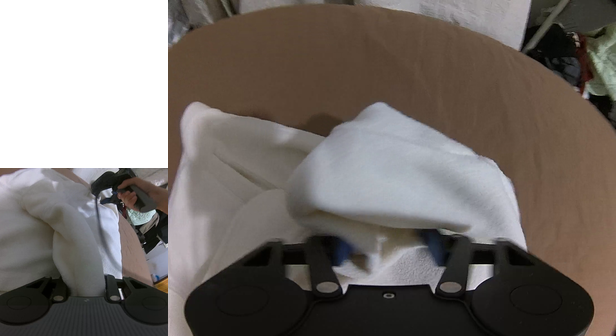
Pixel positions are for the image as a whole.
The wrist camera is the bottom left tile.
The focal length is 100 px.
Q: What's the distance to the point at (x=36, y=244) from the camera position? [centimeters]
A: 14.1 cm
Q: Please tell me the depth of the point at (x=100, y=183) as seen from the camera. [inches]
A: 8.9 in
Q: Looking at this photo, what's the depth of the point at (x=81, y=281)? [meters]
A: 0.084 m
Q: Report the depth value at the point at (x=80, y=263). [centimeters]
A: 9.0 cm
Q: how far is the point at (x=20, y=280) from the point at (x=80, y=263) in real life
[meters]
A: 0.089 m
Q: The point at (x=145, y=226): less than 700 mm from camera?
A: no
